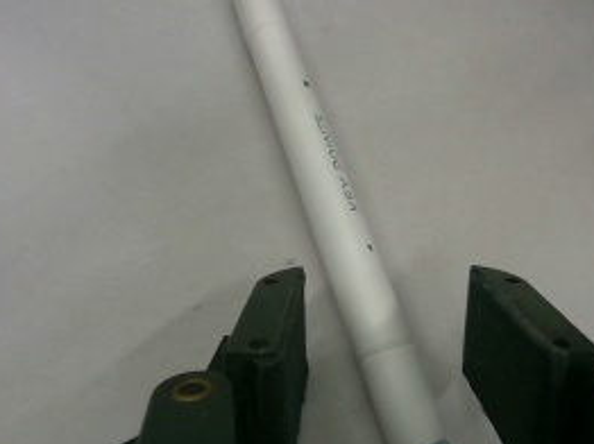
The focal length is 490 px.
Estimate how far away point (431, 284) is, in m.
0.122
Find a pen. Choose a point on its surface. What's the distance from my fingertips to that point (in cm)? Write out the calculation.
Where the fingertips would meet: pixel (388, 304), depth ≈ 11.4 cm
Pen: pixel (343, 227), depth ≈ 11.2 cm
Forward = object depth - fingertip depth = 11.2 - 11.4 = -0.2 cm
Right of the fingertips ≈ -1.0 cm
Down from the fingertips ≈ -1.8 cm
Straight-line distance = √(forward² + right² + down²) = √((-0.2)² + (-1.0)² + (-1.8)²) = 2.1 cm
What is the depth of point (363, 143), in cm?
13.5
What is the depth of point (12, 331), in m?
0.106
